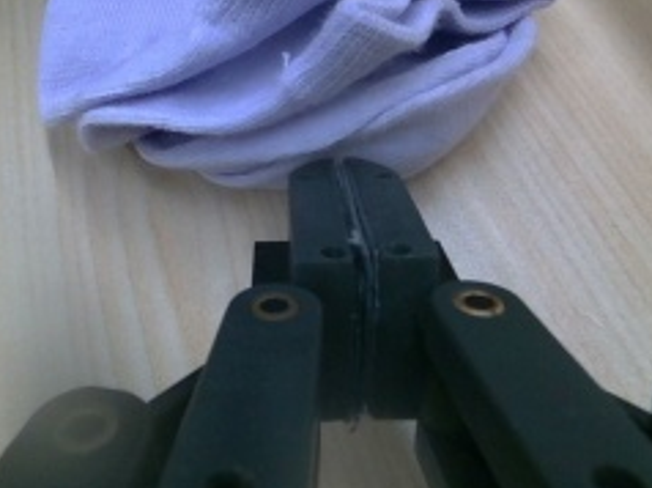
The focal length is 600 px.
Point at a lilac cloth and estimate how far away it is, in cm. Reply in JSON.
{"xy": [289, 23], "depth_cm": 9.2}
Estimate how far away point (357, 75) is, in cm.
8.9
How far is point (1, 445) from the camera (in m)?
0.101
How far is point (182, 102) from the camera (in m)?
0.105
